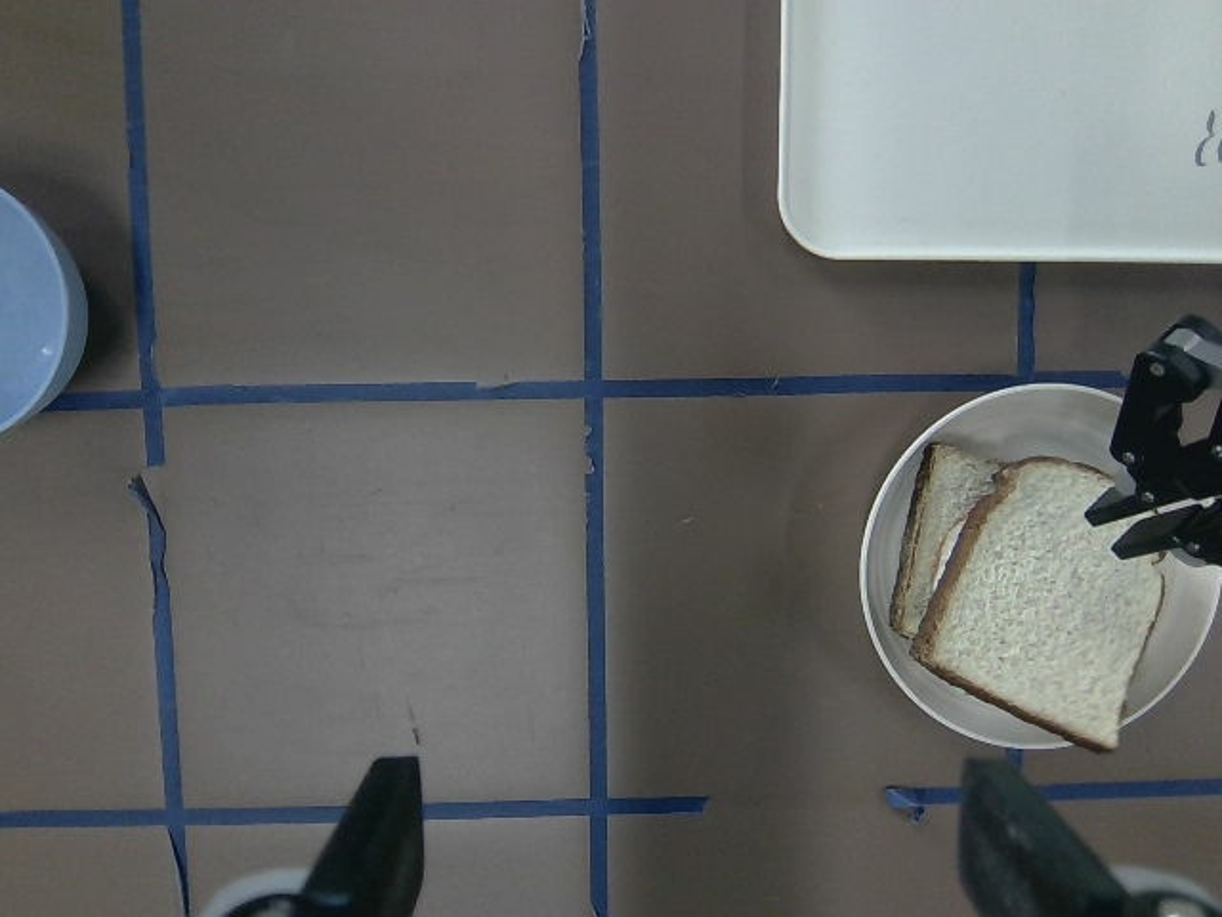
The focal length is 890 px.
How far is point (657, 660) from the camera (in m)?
0.500
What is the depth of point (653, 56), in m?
0.473
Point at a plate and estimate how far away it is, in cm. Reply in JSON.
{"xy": [1024, 421], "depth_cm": 48.3}
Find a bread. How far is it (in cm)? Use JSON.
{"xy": [1037, 621], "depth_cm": 46.3}
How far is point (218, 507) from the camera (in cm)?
48.7
